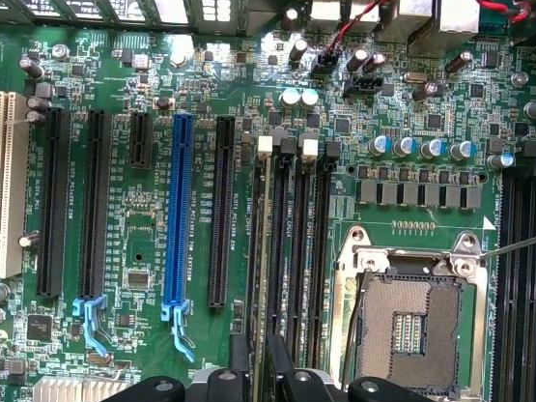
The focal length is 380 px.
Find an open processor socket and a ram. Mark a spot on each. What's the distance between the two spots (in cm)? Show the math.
Open processor socket: pixel (409, 330), depth ≈ 18.7 cm
Ram: pixel (260, 258), depth ≈ 17.7 cm
Gap in the image plane ≈ 8.4 cm
Depth gap = 18.7 - 17.7 = 1.0 cm
Straight-line distance = √(gap in the image plane² + depth gap²) = √(8.4² + 1.0²) = 8.5 cm
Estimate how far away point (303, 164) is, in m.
0.181
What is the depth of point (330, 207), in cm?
18.9
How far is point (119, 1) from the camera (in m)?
0.166
